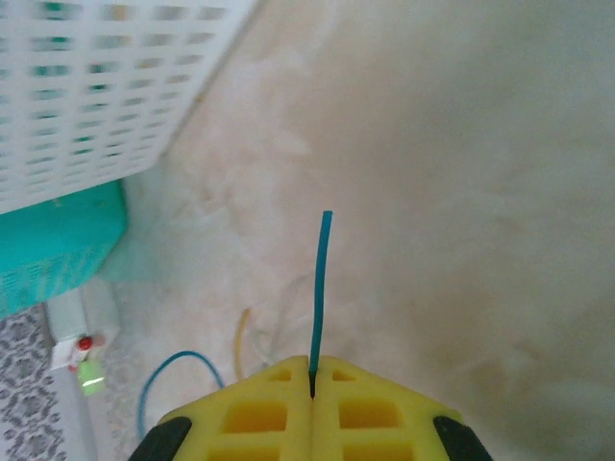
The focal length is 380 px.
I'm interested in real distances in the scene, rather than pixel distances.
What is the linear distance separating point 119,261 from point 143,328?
6.7 cm

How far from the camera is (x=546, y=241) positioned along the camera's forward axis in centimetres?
7.0

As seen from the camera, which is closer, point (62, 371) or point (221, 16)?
point (221, 16)

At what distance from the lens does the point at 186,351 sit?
8.64 inches

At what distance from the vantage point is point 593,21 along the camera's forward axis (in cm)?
6.1

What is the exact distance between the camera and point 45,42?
0.088 meters

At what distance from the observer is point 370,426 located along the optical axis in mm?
72

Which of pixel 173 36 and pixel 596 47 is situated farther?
pixel 173 36

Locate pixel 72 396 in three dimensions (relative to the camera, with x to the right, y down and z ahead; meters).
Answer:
(-0.391, 0.269, 0.621)

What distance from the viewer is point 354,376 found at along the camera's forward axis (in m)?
0.079

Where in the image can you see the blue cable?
(320, 288)

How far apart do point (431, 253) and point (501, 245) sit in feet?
0.053

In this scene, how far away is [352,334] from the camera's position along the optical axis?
0.112m

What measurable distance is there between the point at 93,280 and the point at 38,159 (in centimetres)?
32.3

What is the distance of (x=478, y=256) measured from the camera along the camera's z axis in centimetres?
8.0

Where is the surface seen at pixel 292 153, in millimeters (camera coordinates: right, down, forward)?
(-5, -27, 123)

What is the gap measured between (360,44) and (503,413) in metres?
0.093
